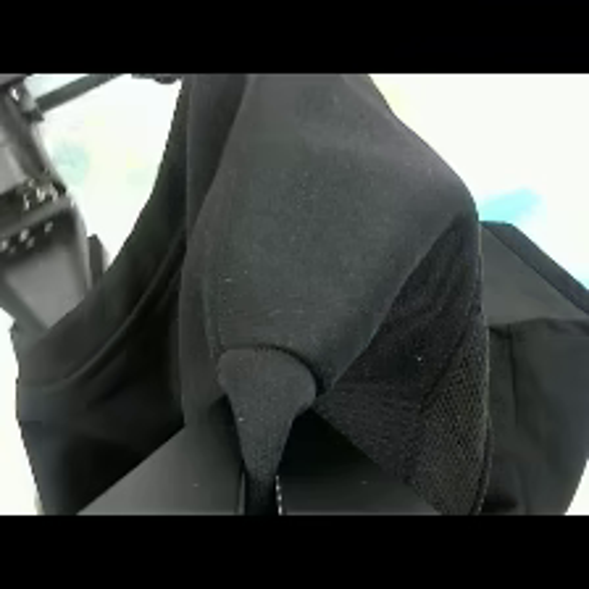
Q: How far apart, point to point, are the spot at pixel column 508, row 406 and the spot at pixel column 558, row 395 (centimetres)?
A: About 3.6 cm
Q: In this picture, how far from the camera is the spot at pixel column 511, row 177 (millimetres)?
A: About 652 mm
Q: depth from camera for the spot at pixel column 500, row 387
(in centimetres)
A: About 46.4 cm
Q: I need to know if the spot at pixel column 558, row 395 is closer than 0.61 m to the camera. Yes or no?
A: Yes
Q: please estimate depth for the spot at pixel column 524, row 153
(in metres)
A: About 0.660 m
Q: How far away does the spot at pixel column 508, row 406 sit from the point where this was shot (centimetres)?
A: About 45.4 cm
